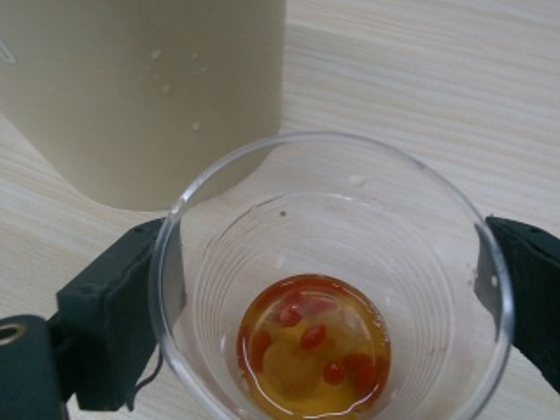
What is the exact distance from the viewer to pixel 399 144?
21.7 cm

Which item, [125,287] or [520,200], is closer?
[125,287]

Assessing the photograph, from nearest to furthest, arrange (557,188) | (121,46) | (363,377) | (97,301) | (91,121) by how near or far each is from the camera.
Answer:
(97,301) → (363,377) → (121,46) → (91,121) → (557,188)

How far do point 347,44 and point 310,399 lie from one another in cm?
24.4

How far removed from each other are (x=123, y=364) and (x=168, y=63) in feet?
0.31

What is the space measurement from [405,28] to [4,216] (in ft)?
0.93

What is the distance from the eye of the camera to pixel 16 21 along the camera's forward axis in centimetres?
10.5

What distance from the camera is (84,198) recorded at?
0.665 ft

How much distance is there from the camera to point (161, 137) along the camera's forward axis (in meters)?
0.15

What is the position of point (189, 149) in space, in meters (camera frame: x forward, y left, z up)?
(0.162, 0.038, 0.026)

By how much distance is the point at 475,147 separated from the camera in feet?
0.70

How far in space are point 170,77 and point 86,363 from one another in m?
0.10

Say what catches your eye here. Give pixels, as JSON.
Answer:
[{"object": "clear plastic cup", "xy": [328, 289]}]

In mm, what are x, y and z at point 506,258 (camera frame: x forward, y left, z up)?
(83, -51, -11)

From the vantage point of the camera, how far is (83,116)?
0.450 feet

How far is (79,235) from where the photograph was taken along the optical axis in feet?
0.62

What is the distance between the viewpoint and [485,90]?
0.24m

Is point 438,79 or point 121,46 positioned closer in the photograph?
point 121,46
